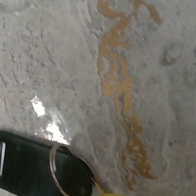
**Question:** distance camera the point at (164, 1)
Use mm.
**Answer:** 97 mm

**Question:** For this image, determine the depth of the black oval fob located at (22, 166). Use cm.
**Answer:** 11.3 cm

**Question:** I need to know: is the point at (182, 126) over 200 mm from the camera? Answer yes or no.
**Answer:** No

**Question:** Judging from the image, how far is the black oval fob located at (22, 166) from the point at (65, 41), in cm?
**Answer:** 4.8 cm

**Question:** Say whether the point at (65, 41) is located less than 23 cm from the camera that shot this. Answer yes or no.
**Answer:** Yes

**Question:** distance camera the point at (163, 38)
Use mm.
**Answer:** 99 mm

